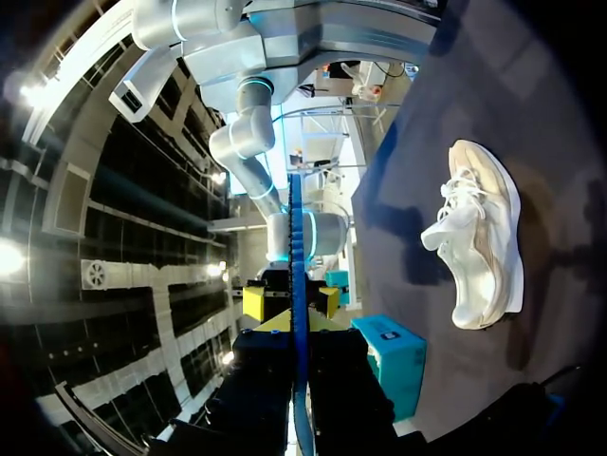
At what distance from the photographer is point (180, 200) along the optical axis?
186.56 inches

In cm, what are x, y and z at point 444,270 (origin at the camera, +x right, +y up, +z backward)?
(31.8, -8.4, -36.0)

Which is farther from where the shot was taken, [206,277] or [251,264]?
[251,264]

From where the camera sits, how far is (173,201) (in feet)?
14.671

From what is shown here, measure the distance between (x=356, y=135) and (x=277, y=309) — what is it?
3.225 m

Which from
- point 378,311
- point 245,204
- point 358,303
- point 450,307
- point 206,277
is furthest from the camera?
point 245,204

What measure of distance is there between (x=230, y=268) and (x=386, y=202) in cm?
721.5

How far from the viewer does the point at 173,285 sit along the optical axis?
4.364 m

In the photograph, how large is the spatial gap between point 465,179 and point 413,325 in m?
0.466

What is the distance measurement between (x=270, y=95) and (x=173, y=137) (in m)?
5.055

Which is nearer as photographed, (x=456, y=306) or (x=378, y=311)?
(x=456, y=306)

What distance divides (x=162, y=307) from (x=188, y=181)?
350.5 cm

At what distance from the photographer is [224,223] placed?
244.91 inches

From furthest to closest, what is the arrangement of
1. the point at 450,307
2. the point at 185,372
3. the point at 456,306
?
the point at 185,372, the point at 450,307, the point at 456,306

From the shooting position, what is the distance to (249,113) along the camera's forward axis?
0.477m

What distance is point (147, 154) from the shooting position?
11.179 feet

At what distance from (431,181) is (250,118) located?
1.598ft

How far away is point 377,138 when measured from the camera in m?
2.242

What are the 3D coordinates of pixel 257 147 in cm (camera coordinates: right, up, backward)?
(-11.8, 22.8, -49.7)

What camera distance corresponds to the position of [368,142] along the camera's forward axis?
258.9 cm

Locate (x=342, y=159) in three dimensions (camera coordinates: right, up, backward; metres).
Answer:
(0.767, 1.366, -3.508)

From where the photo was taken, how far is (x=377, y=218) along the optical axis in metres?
0.782
